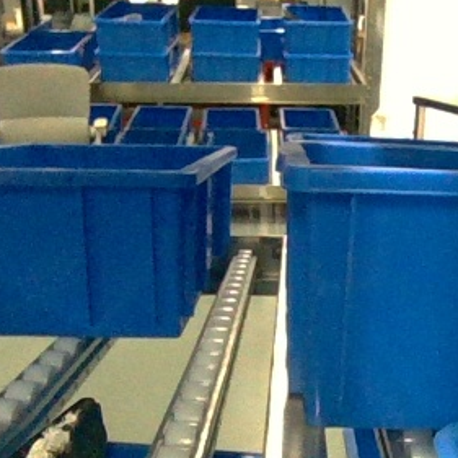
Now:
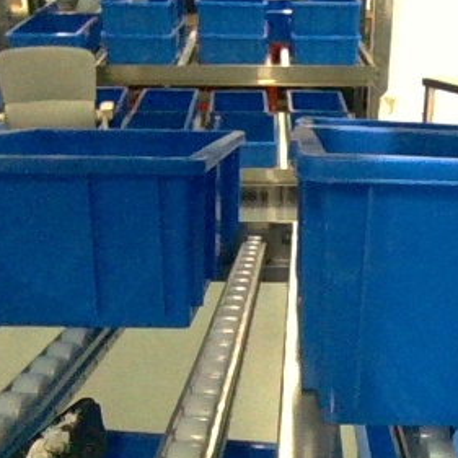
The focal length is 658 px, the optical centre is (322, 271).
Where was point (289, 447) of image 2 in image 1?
[276, 448]
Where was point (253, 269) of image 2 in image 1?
[243, 282]
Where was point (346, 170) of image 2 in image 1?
[330, 180]
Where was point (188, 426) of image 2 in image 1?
[178, 431]
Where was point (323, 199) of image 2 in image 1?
[309, 209]
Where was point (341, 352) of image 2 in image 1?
[326, 357]
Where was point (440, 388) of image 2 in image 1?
[422, 392]
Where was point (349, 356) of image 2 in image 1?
[334, 360]
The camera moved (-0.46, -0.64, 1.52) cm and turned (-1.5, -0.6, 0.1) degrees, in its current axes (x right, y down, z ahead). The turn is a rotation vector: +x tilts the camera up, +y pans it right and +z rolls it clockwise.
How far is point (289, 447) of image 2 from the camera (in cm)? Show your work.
In image 1: (276, 448)
Lens distortion: small
With the camera's turn undone = (276, 448) rotated by (1.5, 0.6, -0.1) degrees = (283, 430)
Shift in y = 430 - 447 = -17 px
Pixels from centre = 430 - 271 = 159 px
Depth = (focal length * move down - pixels from centre * move ahead) / shift = (658 * (-0.64) - 159 * 1.52) / (-17) = (-421.12 - 241.68) / (-17) = -662.8 / (-17) = 39.0 cm
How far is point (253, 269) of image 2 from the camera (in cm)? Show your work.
In image 1: (243, 282)
Lens distortion: small
With the camera's turn undone = (243, 282) rotated by (1.5, 0.6, -0.1) degrees = (250, 265)
Shift in y = 265 - 269 = -4 px, too small to triangulate
Depth ~ 88.1 cm
